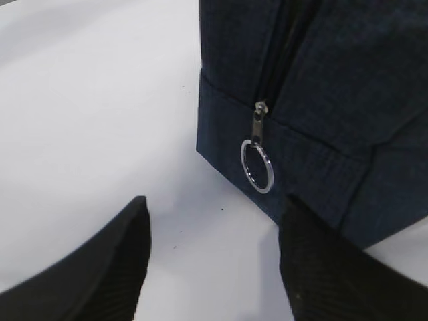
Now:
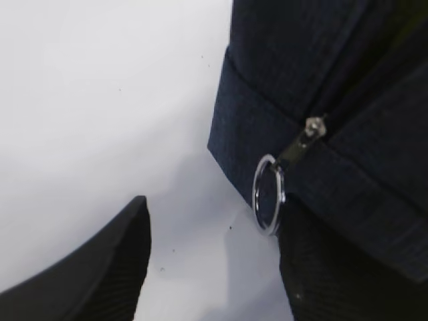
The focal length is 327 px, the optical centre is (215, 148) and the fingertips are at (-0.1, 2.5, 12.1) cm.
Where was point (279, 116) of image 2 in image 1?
[240, 105]
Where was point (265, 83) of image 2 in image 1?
[226, 86]
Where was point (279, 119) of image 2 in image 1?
[240, 107]
